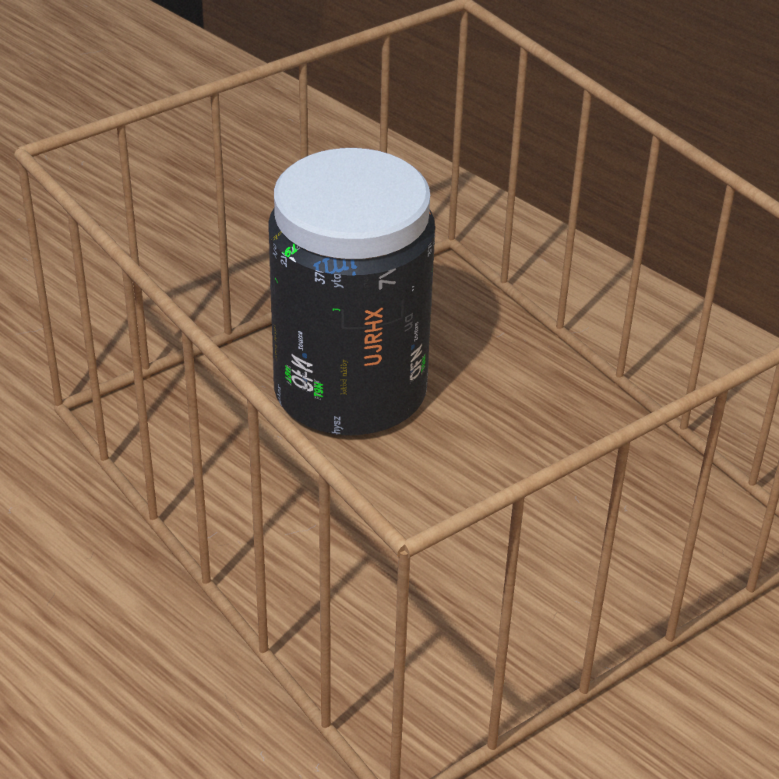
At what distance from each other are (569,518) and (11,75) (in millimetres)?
513

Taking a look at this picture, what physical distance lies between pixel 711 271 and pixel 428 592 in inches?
7.69

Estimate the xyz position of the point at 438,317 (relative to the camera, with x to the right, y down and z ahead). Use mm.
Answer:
(27, -39, 873)

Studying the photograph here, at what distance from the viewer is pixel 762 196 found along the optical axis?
2.265 feet

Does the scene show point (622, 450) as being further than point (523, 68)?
No

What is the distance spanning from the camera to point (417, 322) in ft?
2.518

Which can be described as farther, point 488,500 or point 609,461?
point 609,461

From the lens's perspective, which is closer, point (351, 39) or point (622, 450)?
point (622, 450)

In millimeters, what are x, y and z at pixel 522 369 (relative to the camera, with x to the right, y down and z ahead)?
(69, -10, 842)

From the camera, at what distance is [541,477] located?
56.0cm

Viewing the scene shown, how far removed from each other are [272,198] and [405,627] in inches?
17.52

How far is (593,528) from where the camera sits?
2.487 feet

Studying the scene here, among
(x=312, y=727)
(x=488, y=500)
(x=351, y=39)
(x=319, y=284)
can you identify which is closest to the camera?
(x=488, y=500)

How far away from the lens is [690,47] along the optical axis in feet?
9.474

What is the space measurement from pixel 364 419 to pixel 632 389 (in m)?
0.141

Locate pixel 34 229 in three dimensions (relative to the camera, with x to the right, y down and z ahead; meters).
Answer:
(-0.161, -0.073, 0.732)

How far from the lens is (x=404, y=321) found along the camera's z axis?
0.757 metres

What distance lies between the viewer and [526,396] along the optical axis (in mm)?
827

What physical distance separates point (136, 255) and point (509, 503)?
297 mm

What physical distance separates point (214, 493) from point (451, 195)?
0.233 metres

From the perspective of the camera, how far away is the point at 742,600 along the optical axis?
71.9cm

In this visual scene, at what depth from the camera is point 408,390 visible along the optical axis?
79.1cm

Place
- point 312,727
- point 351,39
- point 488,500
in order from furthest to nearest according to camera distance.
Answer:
point 351,39, point 312,727, point 488,500
